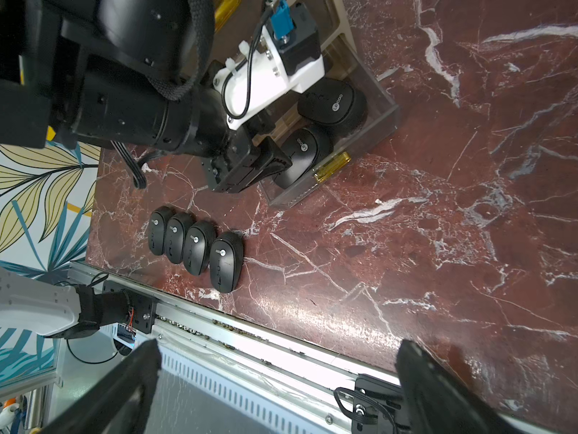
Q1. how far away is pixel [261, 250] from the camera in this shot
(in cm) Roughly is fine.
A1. That's 41 centimeters.

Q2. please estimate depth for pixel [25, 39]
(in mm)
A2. I'd estimate 111 millimeters.

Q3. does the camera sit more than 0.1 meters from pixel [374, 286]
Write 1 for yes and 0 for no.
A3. 1

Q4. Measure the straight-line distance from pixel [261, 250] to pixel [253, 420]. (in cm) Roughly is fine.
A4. Around 25 centimeters.

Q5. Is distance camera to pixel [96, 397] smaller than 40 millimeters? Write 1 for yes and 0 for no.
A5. 0

